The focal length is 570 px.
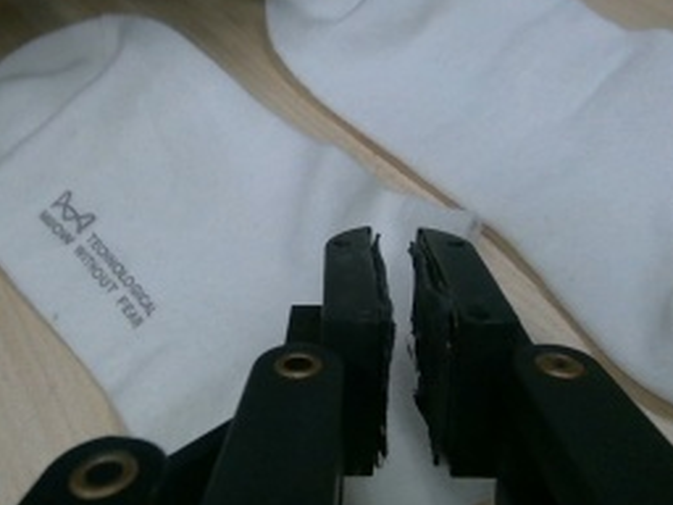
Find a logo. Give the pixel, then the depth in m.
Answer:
[95, 272], 0.146 m

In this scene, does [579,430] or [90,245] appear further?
[90,245]

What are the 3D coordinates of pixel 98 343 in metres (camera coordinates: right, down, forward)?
(-0.057, 0.022, 0.137)

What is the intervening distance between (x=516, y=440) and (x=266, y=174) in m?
0.106

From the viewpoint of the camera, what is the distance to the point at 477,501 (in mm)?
112

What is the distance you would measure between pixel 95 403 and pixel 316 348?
8.1 cm

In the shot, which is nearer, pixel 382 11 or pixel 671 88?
pixel 671 88

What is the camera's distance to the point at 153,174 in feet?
0.522

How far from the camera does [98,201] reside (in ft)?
0.514

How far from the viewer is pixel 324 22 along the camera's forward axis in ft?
0.595

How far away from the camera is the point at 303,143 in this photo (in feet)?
0.511

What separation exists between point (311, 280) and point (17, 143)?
0.103m

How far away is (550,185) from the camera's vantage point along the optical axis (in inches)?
5.70

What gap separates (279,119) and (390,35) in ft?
0.152

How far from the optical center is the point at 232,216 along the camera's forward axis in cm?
15.0

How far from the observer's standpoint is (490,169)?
0.149m

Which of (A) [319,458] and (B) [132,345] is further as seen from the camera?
(B) [132,345]

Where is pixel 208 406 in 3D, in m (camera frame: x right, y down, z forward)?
(-0.028, 0.034, 0.127)
